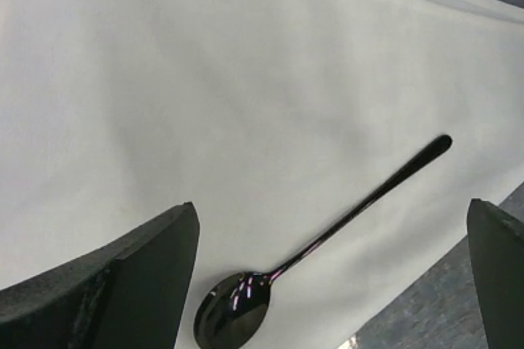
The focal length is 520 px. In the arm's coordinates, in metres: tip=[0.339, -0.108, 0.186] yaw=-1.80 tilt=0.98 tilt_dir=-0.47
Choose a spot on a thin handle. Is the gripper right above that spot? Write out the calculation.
Thin handle: at (439, 144)
Spot straight below the gripper: (237, 198)
Error right in the image ≈ 0.141 m
Error up in the image ≈ 0.036 m
Image right, in the arm's axes = (cos(yaw), sin(yaw)) = (cos(-1.80), sin(-1.80)) = (-0.227, -0.974)
Image up, in the arm's axes = (-sin(yaw), cos(yaw)) = (0.974, -0.227)
Move = error right × image right + error up × image up = 0.141 × (-0.227, -0.974) + 0.036 × (0.974, -0.227) = (0.003, -0.146) m
Goal = tip + move = (0.339, -0.108) + (0.003, -0.146) = (0.342, -0.254) m
Distance to move = √(0.003² + (-0.146)²) = 0.146 m
Lined up (within 0.02 m)? 0.146 ≥ 0.02, so no
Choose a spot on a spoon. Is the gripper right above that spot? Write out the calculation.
Spoon: at (230, 313)
Spot straight below the gripper: (237, 198)
Error right in the image ≈ -0.006 m
Error up in the image ≈ -0.065 m
Image right, in the arm's axes = (cos(yaw), sin(yaw)) = (cos(-1.80), sin(-1.80)) = (-0.227, -0.974)
Image up, in the arm's axes = (-sin(yaw), cos(yaw)) = (0.974, -0.227)
Move = error right × image right + error up × image up = -0.006 × (-0.227, -0.974) + (-0.065) × (0.974, -0.227) = (-0.062, 0.021) m
Goal = tip + move = (0.339, -0.108) + (-0.062, 0.021) = (0.277, -0.087) m
Distance to move = √((-0.062)² + 0.021²) = 0.065 m
Lined up (within 0.02 m)? 0.065 ≥ 0.02, so no
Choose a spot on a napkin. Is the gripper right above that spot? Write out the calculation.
Napkin: at (168, 48)
Spot straight below the gripper: (237, 198)
Error right in the image ≈ -0.042 m
Error up in the image ≈ 0.088 m
Image right, in the arm's axes = (cos(yaw), sin(yaw)) = (cos(-1.80), sin(-1.80)) = (-0.227, -0.974)
Image up, in the arm's axes = (-sin(yaw), cos(yaw)) = (0.974, -0.227)
Move = error right × image right + error up × image up = -0.042 × (-0.227, -0.974) + 0.088 × (0.974, -0.227) = (0.095, 0.021) m
Goal = tip + move = (0.339, -0.108) + (0.095, 0.021) = (0.434, -0.087) m
Distance to move = √(0.095² + 0.021²) = 0.097 m
Lined up (within 0.02 m)? 0.097 ≥ 0.02, so no
